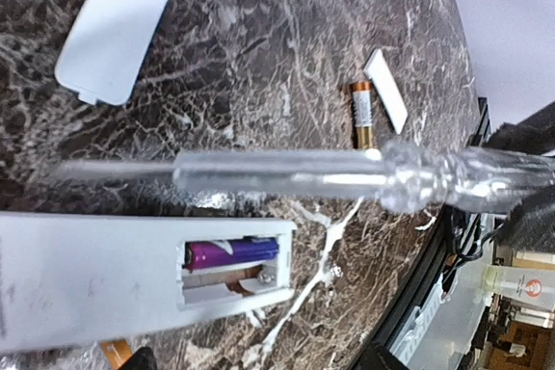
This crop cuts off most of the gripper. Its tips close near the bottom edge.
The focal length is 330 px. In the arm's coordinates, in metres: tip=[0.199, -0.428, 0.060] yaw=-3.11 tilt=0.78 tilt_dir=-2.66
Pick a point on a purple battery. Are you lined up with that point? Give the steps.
Purple battery: pixel (233, 251)
Spot straight below the gripper: (182, 310)
Error right in the image ≈ 0.011 m
Error up in the image ≈ 0.029 m
Image right, in the arm's axes = (cos(yaw), sin(yaw)) = (cos(-3.11), sin(-3.11)) = (-1.000, -0.032)
Image up, in the arm's axes = (-sin(yaw), cos(yaw)) = (0.032, -1.000)
Move = error right * image right + error up * image up = 0.011 * (-1.000, -0.032) + 0.029 * (0.032, -1.000) = (-0.010, -0.029) m
New position = tip + move = (0.199, -0.428) + (-0.010, -0.029) = (0.189, -0.457) m
Length of the move = sqrt((-0.010)^2 + (-0.029)^2) = 0.031 m
Lined up (within 0.02 m)? 0.031 >= 0.02, so no
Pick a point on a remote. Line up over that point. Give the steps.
Remote: pixel (69, 278)
Spot straight below the gripper: (182, 310)
Error right in the image ≈ -0.047 m
Error up in the image ≈ 0.034 m
Image right, in the arm's axes = (cos(yaw), sin(yaw)) = (cos(-3.11), sin(-3.11)) = (-1.000, -0.032)
Image up, in the arm's axes = (-sin(yaw), cos(yaw)) = (0.032, -1.000)
Move = error right * image right + error up * image up = -0.047 * (-1.000, -0.032) + 0.034 * (0.032, -1.000) = (0.048, -0.032) m
New position = tip + move = (0.199, -0.428) + (0.048, -0.032) = (0.247, -0.460) m
Length of the move = sqrt(0.048^2 + (-0.032)^2) = 0.058 m
Already lined up (within 0.02 m)? 0.058 >= 0.02, so no
